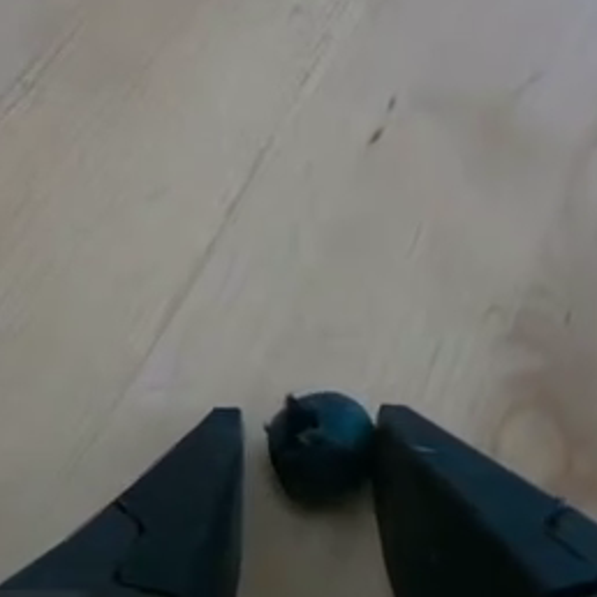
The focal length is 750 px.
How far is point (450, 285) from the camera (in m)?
0.118
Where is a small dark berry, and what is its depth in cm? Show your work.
Pixel: (318, 447)
Opposite edges: (320, 392), (320, 507)
Size in pixels = 507 - 392 = 115 px
Physical size: about 1.6 cm
Distance = focal length * physical size / size in pixels = 750 * 1.6 / 115 = 10.4 cm
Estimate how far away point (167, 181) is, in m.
0.121
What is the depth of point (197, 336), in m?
0.112
